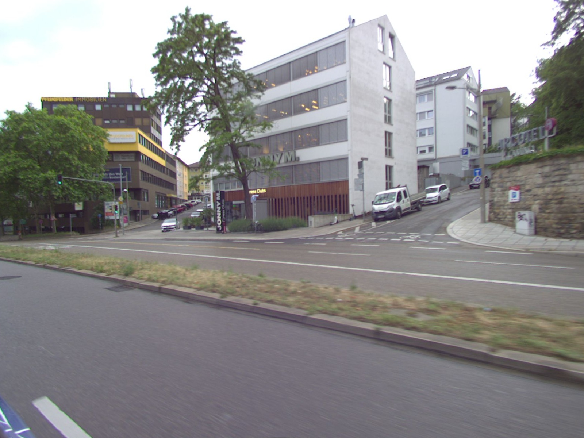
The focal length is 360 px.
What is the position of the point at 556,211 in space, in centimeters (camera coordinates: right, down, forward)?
(1175, -34, 1653)

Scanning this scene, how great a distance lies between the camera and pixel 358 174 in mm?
32364

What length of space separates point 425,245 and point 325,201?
1730 cm

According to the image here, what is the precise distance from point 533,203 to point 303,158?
20.8 m

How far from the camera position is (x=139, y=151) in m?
68.1

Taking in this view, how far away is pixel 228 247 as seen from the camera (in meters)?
20.2

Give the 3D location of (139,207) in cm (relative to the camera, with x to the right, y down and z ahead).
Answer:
(-2484, -182, 5870)

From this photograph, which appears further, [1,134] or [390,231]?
[1,134]

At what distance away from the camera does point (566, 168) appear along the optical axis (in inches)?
639

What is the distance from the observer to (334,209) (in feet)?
108

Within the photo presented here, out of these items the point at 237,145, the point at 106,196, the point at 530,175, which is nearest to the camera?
the point at 530,175

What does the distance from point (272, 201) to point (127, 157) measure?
42.1m

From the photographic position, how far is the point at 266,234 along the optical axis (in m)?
27.6

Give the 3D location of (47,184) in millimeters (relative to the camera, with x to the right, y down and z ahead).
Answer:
(-31791, -4421, 46428)

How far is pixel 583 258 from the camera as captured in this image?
12258 mm

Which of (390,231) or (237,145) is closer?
(390,231)

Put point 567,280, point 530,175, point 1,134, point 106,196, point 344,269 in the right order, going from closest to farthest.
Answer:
point 567,280 → point 344,269 → point 530,175 → point 1,134 → point 106,196

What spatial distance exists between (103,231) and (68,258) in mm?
45977

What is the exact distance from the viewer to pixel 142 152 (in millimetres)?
70112

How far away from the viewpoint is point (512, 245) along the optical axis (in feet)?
49.4

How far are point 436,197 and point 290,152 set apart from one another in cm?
1434

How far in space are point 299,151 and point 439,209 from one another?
13726 millimetres

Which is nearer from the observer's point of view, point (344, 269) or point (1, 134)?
point (344, 269)
